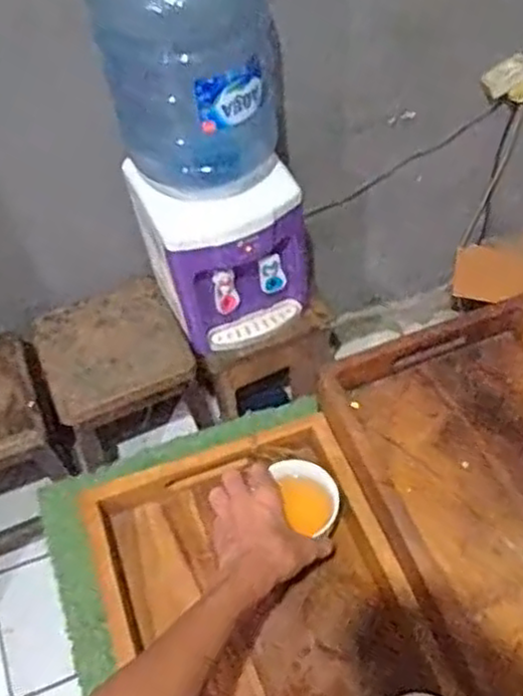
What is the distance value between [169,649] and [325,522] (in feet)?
0.805

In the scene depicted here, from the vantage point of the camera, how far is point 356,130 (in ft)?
5.493

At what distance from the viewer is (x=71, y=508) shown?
0.708 meters

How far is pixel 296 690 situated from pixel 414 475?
0.704 feet

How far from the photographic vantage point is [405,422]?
72.1cm

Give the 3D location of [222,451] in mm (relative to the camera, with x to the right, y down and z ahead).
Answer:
(-34, 100, 719)

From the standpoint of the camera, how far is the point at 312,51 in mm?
1482

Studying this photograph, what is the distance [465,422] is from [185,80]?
0.721 m

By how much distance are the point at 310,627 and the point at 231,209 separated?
2.824 ft

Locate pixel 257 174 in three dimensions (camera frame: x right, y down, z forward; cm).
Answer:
(0.0, -31.9, 136.6)

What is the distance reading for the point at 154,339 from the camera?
1612mm

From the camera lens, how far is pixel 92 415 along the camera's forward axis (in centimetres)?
156.9

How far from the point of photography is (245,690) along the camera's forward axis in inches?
24.57

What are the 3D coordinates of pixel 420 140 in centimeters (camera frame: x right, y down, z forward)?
(39.3, -50.4, 176.0)

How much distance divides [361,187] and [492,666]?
1384mm

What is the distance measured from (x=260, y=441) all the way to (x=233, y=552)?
16.2cm

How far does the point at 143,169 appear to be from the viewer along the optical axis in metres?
1.363

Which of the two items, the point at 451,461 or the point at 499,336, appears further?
the point at 499,336

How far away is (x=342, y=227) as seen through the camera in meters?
1.882
